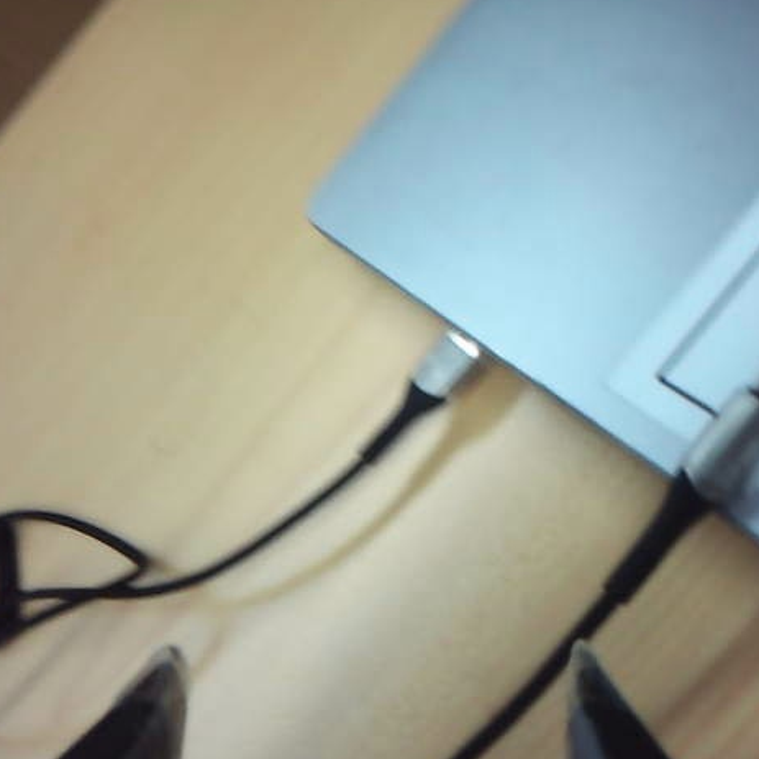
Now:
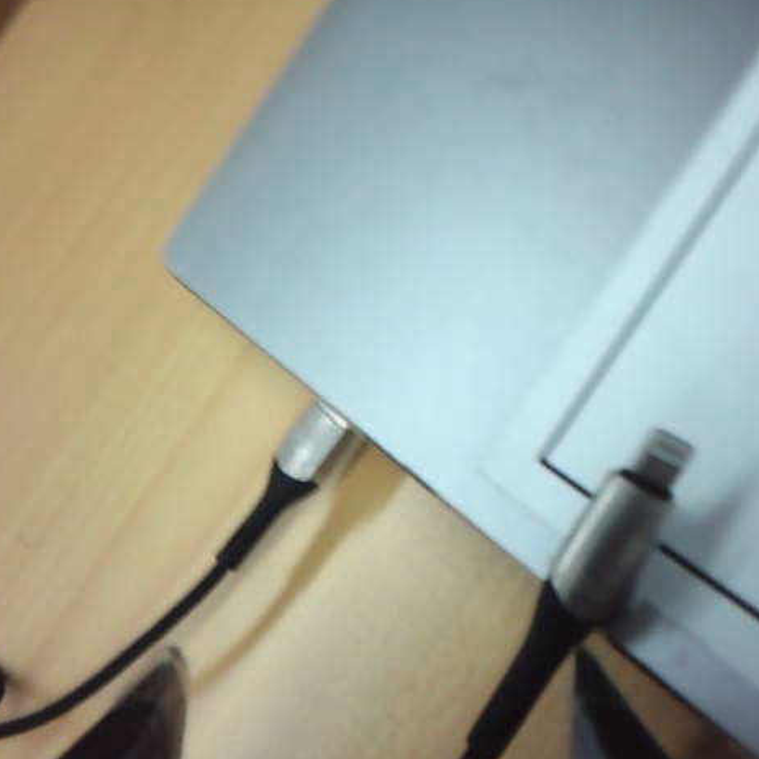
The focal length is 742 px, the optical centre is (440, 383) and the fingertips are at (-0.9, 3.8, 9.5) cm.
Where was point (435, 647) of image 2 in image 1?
[544, 528]
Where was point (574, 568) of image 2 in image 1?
[706, 459]
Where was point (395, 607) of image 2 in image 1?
[510, 498]
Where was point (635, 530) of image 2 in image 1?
[754, 434]
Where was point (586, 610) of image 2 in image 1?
[713, 493]
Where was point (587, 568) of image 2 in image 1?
[717, 460]
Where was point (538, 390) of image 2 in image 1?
[657, 325]
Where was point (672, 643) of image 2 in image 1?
out of view
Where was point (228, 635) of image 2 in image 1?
[358, 521]
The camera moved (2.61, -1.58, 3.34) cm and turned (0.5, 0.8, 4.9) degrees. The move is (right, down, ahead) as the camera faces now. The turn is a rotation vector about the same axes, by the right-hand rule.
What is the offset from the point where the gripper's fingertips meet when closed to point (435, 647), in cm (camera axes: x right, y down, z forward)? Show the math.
In image 1: (544, 528)
Lens distortion: small
Without the rotation = (544, 528) rotated by (-0.5, -0.8, -4.9) degrees = (546, 525)
Disparity in y = 525 - 647 = -122 px
Pixels from centre = 525 - 383 = 142 px
Depth = (focal length · move down - pixels from centre · move ahead) / disparity = (742 · (-1.58) - 142 · 3.34) / (-122) = (-1172.36 - 474.28) / (-122) = -1646.64 / (-122) = 13.5 cm
Right of the camera = (x - centre x) · depth / focal length = (435 - 440) · 13.5 / 742 = -0.1 cm
Down from the camera = (y - centre y) · depth / focal length = (647 - 383) · 13.5 / 742 = 4.8 cm
From the fingertips = (right, down, depth) - fingertips = (-0.1, 4.8, 13.5) - (-0.9, 3.8, 9.5) = (0.8, 1.0, 4.0) cm
Between the fingers? no
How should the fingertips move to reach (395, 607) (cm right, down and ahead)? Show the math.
In image 1: (510, 498)
Lens distortion: small
Without the rotation = (510, 498) rotated by (-0.5, -0.8, -4.9) degrees = (509, 499)
Disparity in x = 509 - 395 = 114 px
Pixels from centre = 509 - 440 = 69 px
Depth = (focal length · move right - pixels from centre · move ahead) / disparity = (742 · 2.61 - 69 · 3.34) / 114 = (1936.62 - 230.46) / 114 = 1706.16 / 114 = 15.0 cm
Right of the camera = (x - centre x) · depth / focal length = (395 - 440) · 15.0 / 742 = -0.9 cm
Down from the camera = (y - centre y) · depth / focal length = (607 - 383) · 15.0 / 742 = 4.5 cm
From the fingertips = (right, down, depth) - fingertips = (-0.9, 4.5, 15.0) - (-0.9, 3.8, 9.5) = (0.0, 0.7, 5.5) cm
Between the fingers? no
